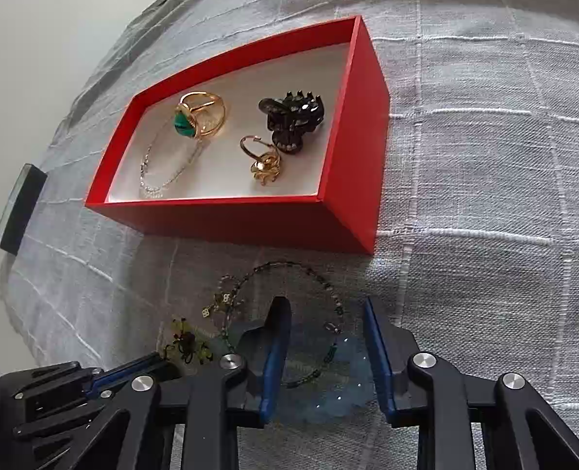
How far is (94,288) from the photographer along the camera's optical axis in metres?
0.235

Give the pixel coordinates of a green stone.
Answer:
(198,116)

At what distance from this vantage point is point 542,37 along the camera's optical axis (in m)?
0.110

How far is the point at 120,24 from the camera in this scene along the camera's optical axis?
93.4cm

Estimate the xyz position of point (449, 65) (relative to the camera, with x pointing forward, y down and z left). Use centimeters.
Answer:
(13.9, -10.3, -9.3)

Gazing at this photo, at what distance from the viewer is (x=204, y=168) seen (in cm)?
14.5

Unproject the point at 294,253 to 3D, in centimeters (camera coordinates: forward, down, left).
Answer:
(14.4, 0.9, -0.2)

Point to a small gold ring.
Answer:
[266, 162]

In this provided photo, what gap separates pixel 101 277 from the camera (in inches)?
9.18

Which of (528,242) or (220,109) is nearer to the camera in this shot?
(528,242)

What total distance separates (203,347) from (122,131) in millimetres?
161

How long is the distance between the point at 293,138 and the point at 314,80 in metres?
0.033

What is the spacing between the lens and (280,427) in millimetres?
120

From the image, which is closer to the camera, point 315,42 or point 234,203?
point 234,203

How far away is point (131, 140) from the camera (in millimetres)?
194

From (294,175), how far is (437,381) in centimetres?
8.8

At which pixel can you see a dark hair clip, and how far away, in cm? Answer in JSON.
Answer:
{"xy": [293, 121], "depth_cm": 10.9}

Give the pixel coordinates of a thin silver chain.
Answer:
(166, 169)

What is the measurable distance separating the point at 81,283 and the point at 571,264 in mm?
375

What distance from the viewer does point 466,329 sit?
0.324 feet

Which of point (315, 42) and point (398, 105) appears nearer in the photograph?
point (315, 42)
